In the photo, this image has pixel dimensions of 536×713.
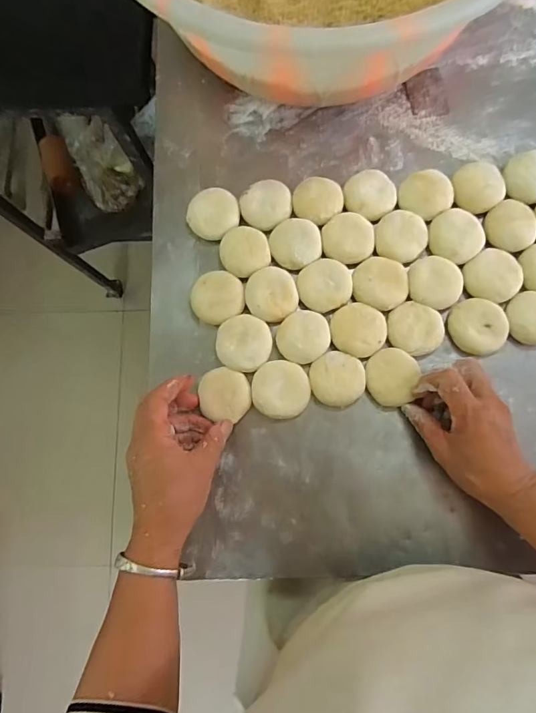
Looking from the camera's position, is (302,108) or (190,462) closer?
(190,462)

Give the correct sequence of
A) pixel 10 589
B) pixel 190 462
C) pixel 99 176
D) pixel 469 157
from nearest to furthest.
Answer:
pixel 190 462
pixel 469 157
pixel 99 176
pixel 10 589

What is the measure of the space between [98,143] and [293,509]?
87.3cm

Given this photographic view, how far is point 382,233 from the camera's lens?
463 mm

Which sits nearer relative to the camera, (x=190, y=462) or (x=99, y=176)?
(x=190, y=462)

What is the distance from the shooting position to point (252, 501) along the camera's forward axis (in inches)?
17.50

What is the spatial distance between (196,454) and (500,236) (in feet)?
1.28

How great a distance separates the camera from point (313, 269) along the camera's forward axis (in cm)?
46.0

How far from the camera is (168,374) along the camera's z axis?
466mm

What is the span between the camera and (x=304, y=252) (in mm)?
460

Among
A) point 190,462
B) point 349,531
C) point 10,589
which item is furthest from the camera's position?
point 10,589

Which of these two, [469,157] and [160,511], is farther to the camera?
[469,157]

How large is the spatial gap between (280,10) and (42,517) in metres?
1.69

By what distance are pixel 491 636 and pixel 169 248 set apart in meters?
0.46

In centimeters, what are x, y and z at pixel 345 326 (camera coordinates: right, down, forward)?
(8.3, -3.2, 45.0)

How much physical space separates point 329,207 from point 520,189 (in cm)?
21.2

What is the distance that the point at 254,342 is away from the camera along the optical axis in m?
0.45

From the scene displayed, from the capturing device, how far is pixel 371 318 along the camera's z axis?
449 mm

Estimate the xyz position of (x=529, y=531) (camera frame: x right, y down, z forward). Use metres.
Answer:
(0.223, 0.149, 0.350)

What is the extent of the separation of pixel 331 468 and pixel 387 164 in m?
0.35

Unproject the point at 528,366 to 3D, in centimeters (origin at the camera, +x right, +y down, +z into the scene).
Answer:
(27.7, 1.1, 44.1)

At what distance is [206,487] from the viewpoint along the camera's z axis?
39.1 cm

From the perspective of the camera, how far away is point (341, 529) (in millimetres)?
433
